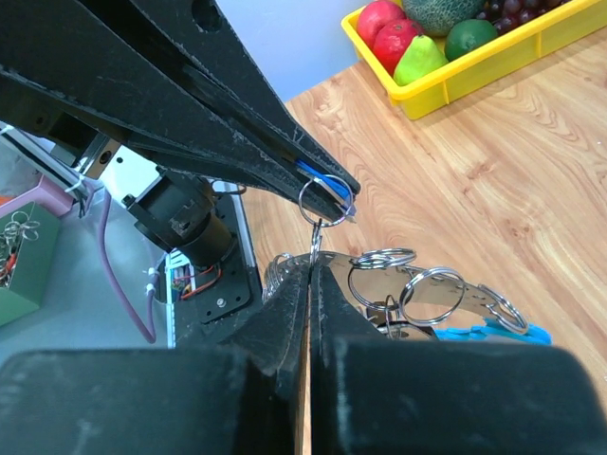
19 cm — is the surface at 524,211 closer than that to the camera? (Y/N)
N
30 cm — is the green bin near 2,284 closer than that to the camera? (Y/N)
N
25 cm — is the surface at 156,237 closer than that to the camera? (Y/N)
N
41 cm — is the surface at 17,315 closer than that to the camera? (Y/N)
N
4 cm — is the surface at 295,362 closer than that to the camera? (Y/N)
N
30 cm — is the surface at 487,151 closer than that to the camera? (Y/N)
N
